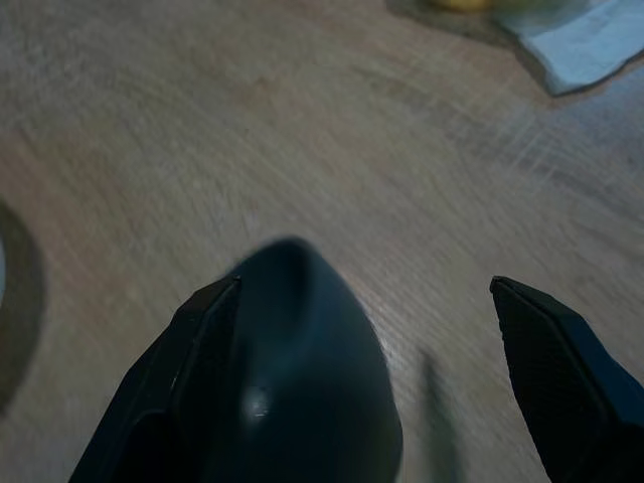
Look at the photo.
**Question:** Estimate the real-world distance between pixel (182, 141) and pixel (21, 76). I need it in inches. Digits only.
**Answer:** 4.7

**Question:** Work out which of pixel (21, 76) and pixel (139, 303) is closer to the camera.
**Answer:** pixel (139, 303)

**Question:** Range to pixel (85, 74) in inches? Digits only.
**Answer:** 9.8

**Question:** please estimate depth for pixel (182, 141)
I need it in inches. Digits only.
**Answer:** 9.0

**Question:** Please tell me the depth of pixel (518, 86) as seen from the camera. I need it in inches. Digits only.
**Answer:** 9.4

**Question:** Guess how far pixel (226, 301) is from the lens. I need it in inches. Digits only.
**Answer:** 3.7

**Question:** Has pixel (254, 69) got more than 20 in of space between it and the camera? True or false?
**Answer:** False.

